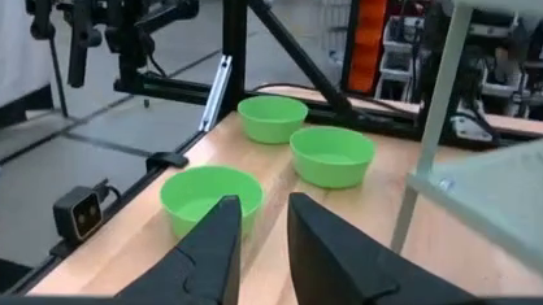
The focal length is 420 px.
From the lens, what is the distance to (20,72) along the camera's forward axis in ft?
8.33

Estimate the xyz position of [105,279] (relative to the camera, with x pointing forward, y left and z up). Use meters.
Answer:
(0.416, 0.170, -0.131)

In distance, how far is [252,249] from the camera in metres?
0.48

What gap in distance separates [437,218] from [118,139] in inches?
96.33

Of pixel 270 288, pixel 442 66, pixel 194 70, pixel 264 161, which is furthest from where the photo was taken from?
pixel 194 70

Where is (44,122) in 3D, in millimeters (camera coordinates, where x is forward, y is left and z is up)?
(2828, 1629, 213)

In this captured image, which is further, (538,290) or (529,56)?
(529,56)

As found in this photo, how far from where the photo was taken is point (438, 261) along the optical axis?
489 millimetres

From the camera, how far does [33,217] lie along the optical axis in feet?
6.12

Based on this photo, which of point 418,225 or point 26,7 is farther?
point 26,7

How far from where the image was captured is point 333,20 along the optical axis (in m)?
3.23

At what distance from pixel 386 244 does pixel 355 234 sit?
0.45m

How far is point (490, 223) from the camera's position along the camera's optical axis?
0.28 meters

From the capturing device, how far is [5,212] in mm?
1891

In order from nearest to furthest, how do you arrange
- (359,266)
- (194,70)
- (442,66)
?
(359,266) → (442,66) → (194,70)

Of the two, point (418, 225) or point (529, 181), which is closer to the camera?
point (529, 181)

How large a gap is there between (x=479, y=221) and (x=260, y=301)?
214mm

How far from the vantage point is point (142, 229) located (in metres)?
0.49

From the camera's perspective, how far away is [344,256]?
0.239 feet

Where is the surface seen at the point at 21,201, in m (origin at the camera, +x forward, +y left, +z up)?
(1.975, 1.258, -0.250)

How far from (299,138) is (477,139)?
306mm

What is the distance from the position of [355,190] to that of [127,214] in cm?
31.2

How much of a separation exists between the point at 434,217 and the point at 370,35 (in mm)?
2312
